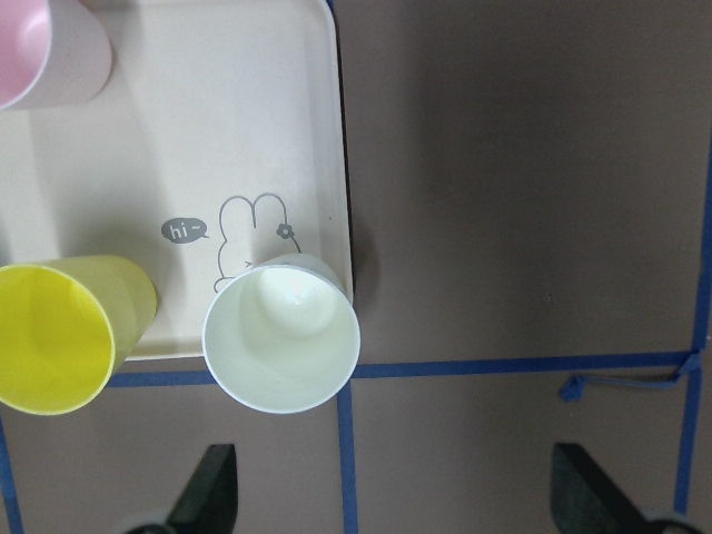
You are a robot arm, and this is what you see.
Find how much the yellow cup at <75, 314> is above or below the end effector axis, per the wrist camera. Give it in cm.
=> up 1.5 centimeters
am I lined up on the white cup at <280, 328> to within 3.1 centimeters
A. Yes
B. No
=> B. No
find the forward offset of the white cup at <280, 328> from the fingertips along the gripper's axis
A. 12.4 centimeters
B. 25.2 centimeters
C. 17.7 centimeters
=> C. 17.7 centimeters
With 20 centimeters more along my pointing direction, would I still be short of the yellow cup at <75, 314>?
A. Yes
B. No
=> B. No
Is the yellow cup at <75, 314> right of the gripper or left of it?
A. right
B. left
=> B. left
